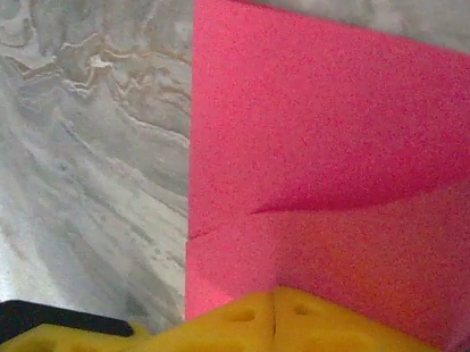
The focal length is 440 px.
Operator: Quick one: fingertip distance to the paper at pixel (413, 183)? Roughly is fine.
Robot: 5 centimeters
